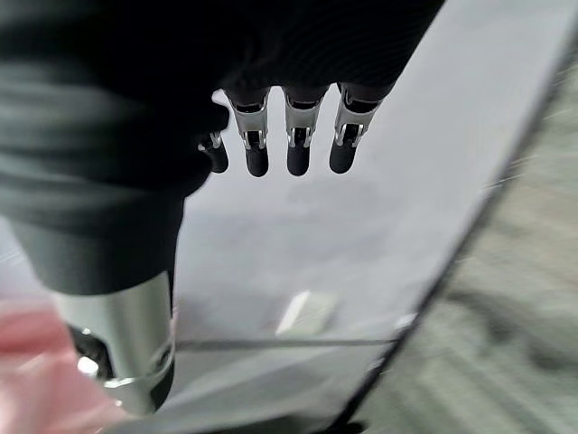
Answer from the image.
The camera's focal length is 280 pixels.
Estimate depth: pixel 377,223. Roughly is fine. ~50 cm
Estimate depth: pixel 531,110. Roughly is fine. ~54 cm
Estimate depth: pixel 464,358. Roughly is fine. ~65 cm
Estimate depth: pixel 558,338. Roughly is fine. ~54 cm
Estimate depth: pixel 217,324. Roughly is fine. ~44 cm
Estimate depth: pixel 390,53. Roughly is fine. ~8 cm
